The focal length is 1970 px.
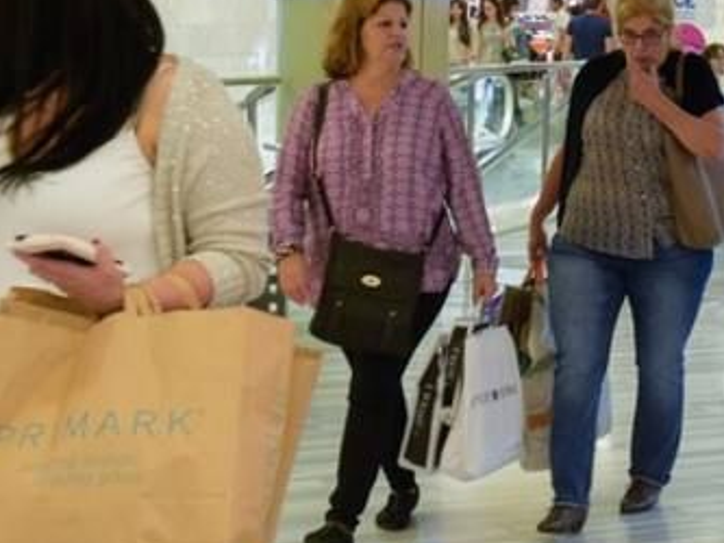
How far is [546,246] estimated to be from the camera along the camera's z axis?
221 inches

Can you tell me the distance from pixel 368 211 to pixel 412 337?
35cm

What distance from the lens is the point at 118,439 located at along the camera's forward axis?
230 centimetres

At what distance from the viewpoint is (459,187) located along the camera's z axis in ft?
16.6

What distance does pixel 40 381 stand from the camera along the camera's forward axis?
7.65 ft

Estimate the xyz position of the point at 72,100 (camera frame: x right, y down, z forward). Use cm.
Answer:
(-36, -22, 251)

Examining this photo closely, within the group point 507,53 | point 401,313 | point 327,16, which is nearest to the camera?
point 401,313

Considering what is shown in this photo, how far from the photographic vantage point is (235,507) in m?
2.29

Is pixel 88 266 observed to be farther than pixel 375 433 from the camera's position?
No

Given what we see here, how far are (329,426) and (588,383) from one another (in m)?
1.79

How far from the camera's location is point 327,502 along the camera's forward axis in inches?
230

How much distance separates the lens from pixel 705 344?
8.78 m

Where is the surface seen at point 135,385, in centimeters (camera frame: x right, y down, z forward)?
(-26, 13, 232)

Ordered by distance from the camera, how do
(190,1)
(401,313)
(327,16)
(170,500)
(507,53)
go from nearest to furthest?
(170,500) < (401,313) < (327,16) < (190,1) < (507,53)

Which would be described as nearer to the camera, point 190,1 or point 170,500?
point 170,500

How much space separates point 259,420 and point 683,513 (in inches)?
140

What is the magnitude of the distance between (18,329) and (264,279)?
42cm

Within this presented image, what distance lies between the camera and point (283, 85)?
389 inches

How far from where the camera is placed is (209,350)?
7.64 ft

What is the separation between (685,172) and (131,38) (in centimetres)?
293

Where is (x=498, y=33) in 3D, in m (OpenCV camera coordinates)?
(1.60, -2.79, 22.97)

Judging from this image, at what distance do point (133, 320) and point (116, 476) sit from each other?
7.5 inches

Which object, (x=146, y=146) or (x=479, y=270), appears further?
(x=479, y=270)
